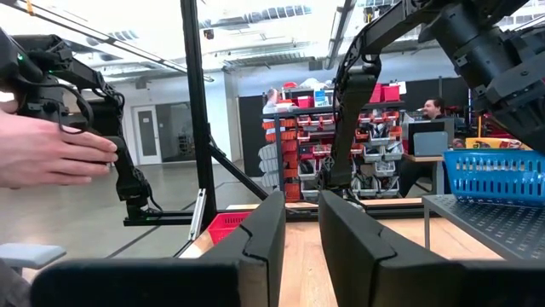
- nearer the camera? the spot at <154, 132> or the spot at <132, 49>
- Closer: the spot at <132, 49>
- Between the spot at <392, 98> and the spot at <176, 77>, which is nearer the lens?
- The spot at <392, 98> is closer to the camera.
- Say the depth of the spot at <452, 131>. [metres]
- The camera is 2.18 metres from the spot at <452, 131>.
